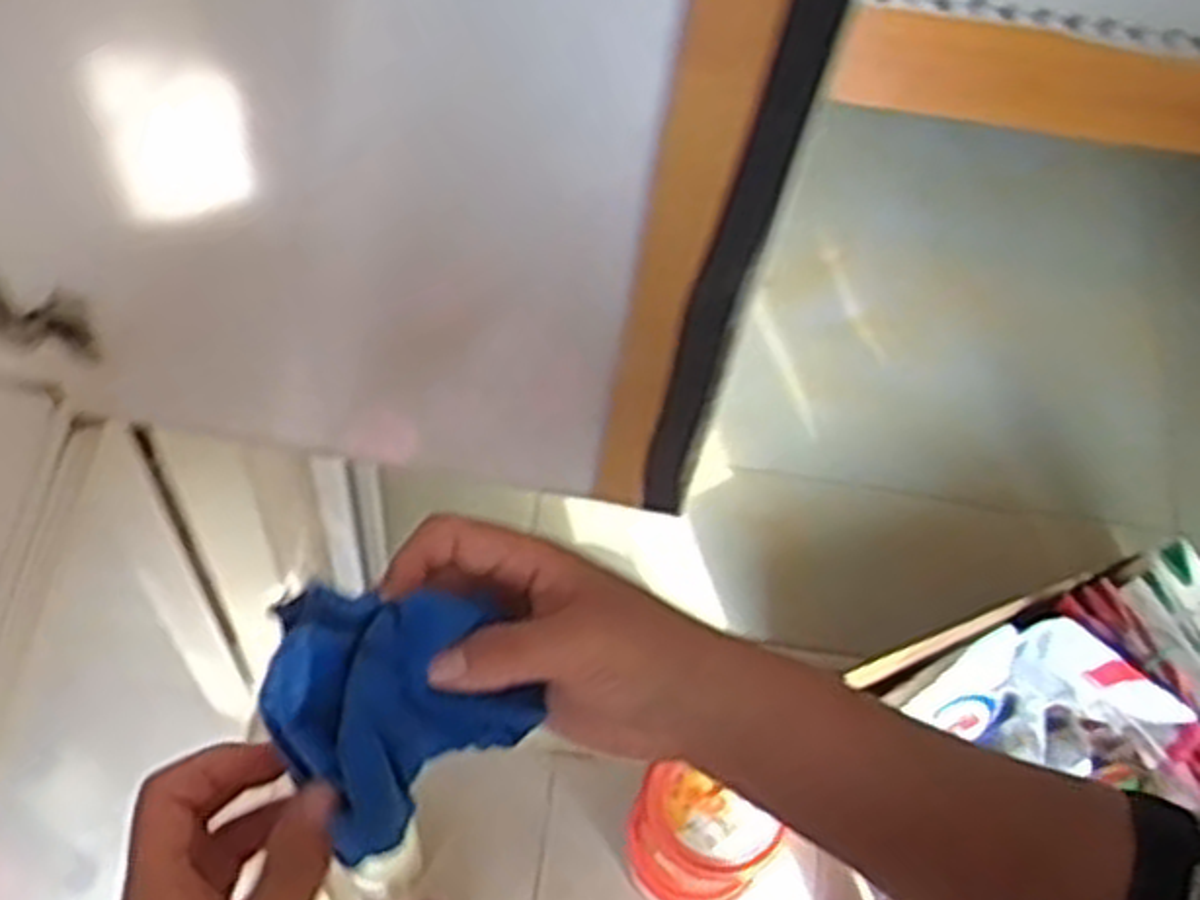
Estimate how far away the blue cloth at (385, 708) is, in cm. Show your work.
Edge pixels: (276, 605), (405, 836)
Physical size ≈ 8.3 cm
Apparent size = √((405 − 276)² + (836 − 605)²) = 265 px
Focal length ≈ 1320 px
Depth = focal length × physical size ÷ apparent size = 1320 × 8.3 ÷ 265 = 41.3 cm
